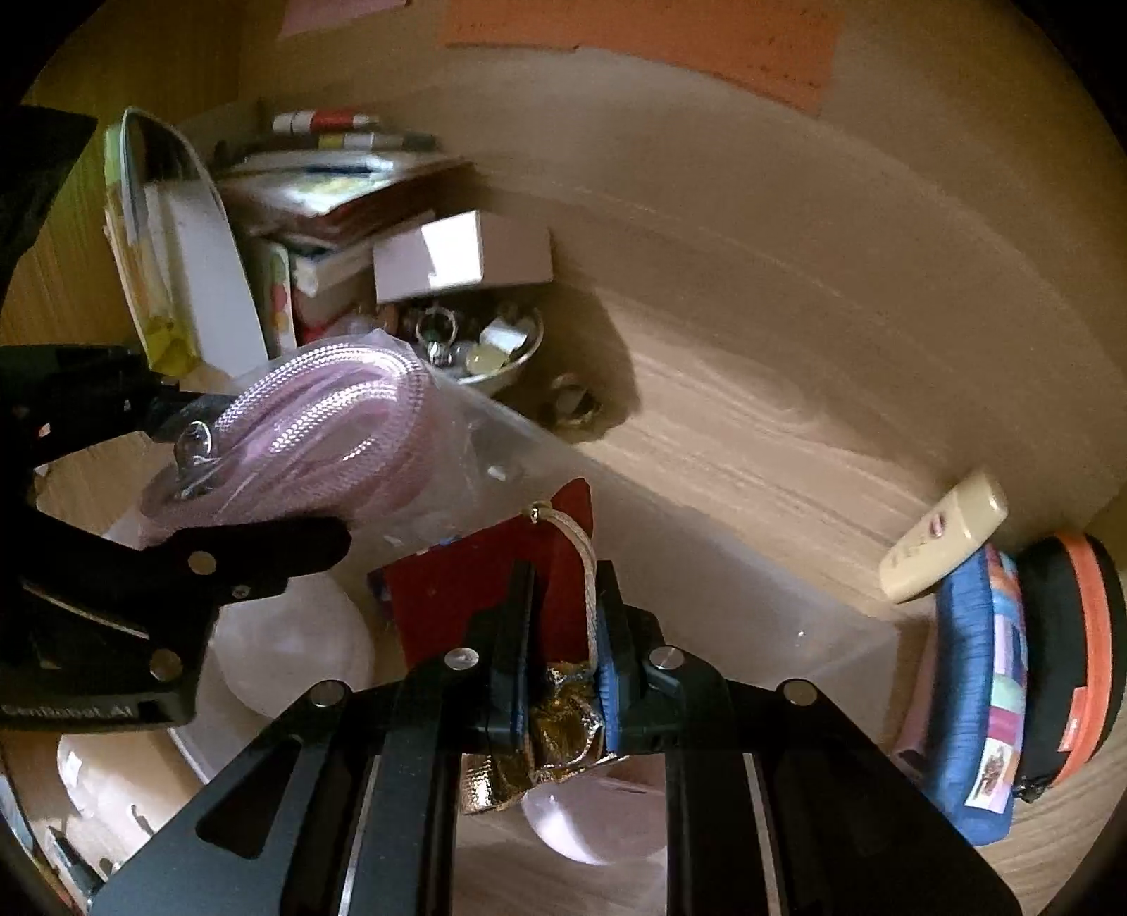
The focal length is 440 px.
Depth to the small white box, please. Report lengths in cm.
Roughly 17.0 cm
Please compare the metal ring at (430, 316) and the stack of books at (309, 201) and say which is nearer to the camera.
The stack of books
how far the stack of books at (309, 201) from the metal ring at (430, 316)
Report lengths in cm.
Roughly 8.7 cm
